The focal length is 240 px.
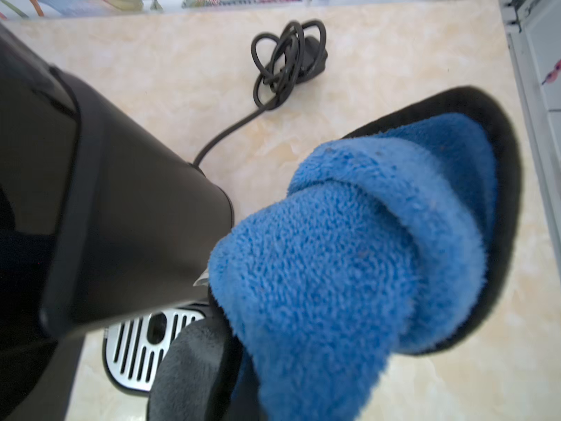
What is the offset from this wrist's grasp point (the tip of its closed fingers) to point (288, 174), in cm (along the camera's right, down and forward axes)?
(0.8, -9.0, 19.0)

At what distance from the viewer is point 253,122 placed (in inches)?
11.98

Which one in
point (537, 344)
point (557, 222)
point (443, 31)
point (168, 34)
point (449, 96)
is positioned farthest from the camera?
point (168, 34)

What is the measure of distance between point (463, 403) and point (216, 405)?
11.10 inches

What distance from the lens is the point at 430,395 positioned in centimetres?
23.1

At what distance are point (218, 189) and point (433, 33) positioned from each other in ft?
1.134

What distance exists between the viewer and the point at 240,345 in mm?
63

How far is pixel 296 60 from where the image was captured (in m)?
0.262

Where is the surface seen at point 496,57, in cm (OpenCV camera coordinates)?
(28.0, -18.4, 29.4)

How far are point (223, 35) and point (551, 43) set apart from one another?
1.507 feet

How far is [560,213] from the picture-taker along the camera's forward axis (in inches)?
11.25

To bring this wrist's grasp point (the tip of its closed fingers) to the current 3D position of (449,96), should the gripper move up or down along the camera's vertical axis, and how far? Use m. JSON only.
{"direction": "up", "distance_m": 0.075}

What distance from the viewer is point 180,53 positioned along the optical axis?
13.18 inches

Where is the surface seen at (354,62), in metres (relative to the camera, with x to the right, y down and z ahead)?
(0.100, -0.186, 0.310)

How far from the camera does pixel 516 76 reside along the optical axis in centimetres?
29.0

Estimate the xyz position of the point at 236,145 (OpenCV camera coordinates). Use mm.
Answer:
(-56, -78, 300)

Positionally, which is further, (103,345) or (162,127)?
(162,127)

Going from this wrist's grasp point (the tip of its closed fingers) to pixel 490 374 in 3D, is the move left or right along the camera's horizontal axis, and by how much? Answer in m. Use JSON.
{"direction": "right", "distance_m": 0.201}

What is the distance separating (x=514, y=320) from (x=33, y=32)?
2.424 ft

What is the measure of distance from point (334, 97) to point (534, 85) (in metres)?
0.293

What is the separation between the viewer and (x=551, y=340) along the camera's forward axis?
9.13 inches

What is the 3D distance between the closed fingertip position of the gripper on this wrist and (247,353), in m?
0.039

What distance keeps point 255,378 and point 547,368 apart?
0.326 meters

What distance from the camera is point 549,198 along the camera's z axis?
280 millimetres

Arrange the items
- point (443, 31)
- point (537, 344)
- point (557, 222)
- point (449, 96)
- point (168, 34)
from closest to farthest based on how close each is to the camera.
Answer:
point (449, 96)
point (537, 344)
point (557, 222)
point (443, 31)
point (168, 34)

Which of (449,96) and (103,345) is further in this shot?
(103,345)
